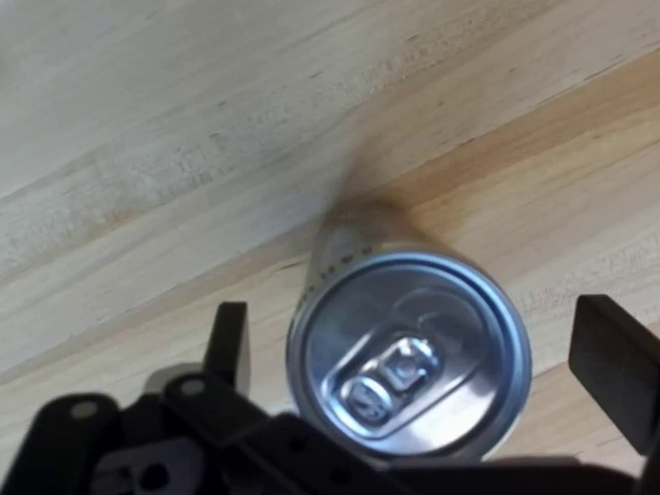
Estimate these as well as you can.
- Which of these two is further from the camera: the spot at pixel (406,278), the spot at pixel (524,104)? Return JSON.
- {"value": "spot at pixel (524,104)"}
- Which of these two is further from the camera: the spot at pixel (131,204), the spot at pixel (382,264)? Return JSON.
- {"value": "spot at pixel (131,204)"}
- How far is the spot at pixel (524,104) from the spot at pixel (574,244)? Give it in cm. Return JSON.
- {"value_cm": 6}
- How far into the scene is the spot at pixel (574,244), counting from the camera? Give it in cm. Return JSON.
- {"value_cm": 27}
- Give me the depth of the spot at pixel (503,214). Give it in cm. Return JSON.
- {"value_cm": 27}
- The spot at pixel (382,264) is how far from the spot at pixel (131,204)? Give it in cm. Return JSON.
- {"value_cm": 15}
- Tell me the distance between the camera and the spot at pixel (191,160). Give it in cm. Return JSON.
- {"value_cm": 26}
